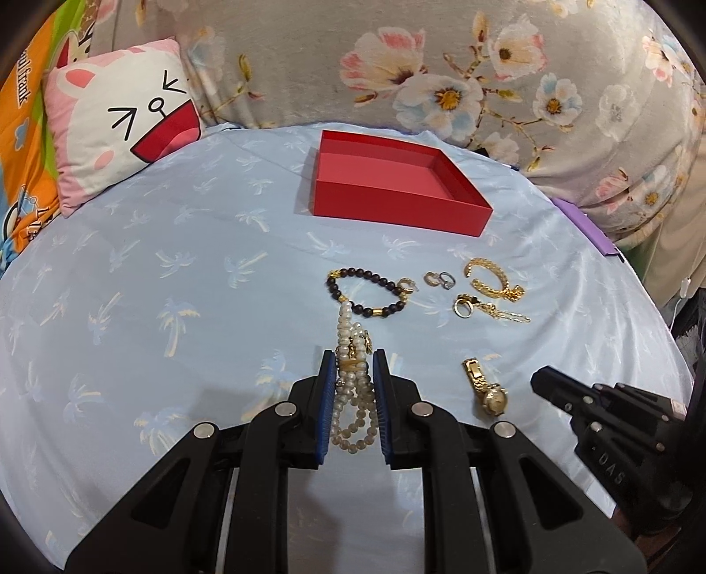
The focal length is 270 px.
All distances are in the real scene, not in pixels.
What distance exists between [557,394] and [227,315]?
0.25 meters

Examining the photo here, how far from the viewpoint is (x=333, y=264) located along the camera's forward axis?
0.27 m

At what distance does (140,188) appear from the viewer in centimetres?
32.6

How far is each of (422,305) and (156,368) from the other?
23.4cm

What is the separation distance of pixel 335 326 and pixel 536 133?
0.75 metres

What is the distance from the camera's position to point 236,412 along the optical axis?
152 mm

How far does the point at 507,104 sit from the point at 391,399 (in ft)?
2.44

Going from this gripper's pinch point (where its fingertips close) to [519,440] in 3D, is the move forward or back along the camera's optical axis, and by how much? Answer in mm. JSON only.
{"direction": "back", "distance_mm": 77}

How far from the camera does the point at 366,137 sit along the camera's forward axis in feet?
1.53

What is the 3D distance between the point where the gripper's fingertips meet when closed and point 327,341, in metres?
0.08

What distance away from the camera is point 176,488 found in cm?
4.2

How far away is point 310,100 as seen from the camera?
1.707 feet

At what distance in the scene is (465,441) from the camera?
6.2cm

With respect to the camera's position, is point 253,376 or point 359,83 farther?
point 359,83

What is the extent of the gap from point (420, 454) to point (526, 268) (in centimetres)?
36.2

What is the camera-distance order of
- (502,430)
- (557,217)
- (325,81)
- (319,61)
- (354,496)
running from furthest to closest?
1. (557,217)
2. (325,81)
3. (319,61)
4. (354,496)
5. (502,430)

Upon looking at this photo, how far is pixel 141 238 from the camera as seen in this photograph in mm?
246

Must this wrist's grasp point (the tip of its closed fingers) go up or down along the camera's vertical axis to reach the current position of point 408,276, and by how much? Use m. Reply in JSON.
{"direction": "up", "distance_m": 0.046}

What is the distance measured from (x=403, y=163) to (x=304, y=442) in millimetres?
542

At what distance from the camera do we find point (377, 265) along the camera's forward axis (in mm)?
277

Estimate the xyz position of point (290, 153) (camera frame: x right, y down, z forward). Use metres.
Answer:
(-0.116, -0.245, 0.448)

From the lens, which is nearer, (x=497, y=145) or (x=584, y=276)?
(x=584, y=276)

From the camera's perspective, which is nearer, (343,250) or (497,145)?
(343,250)

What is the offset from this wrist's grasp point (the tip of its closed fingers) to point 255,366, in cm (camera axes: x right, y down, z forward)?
(-6.9, 2.2, 4.9)

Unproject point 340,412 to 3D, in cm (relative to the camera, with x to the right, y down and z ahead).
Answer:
(-0.6, 5.6, 11.3)

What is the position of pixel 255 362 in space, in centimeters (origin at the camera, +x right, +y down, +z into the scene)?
(-7.0, 5.4, 18.1)

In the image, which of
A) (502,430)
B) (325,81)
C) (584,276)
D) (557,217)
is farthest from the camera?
(557,217)
